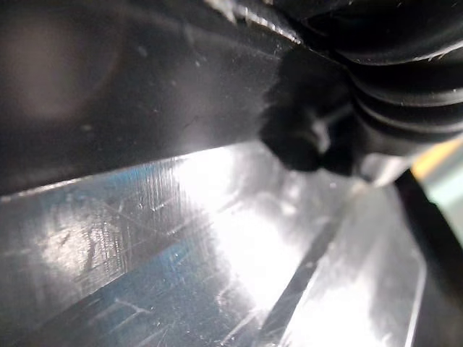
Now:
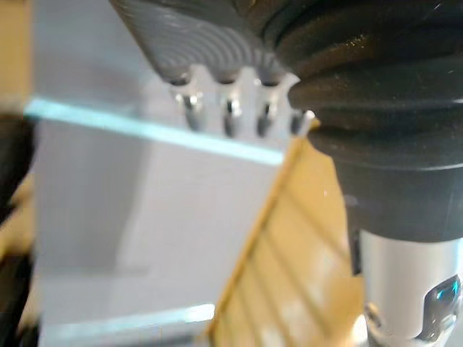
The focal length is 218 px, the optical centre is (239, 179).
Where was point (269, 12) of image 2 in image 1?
moved
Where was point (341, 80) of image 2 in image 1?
on the gripper
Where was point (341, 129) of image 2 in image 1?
on the gripper
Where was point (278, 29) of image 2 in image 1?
on the gripper
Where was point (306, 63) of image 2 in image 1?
on the gripper
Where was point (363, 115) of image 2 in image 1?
on the gripper
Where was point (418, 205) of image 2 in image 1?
on the gripper
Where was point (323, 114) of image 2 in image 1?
on the gripper
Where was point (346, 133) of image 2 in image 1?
on the gripper
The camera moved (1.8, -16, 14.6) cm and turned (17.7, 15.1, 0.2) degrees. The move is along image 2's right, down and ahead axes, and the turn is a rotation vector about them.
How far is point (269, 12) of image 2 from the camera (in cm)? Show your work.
Match in image 1: it moved, so can't triangulate
Estimated depth ≈ 6.5 cm
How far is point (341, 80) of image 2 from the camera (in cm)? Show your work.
Match in image 1: it moves with the camera, so can't triangulate
Estimated depth ≈ 6.0 cm
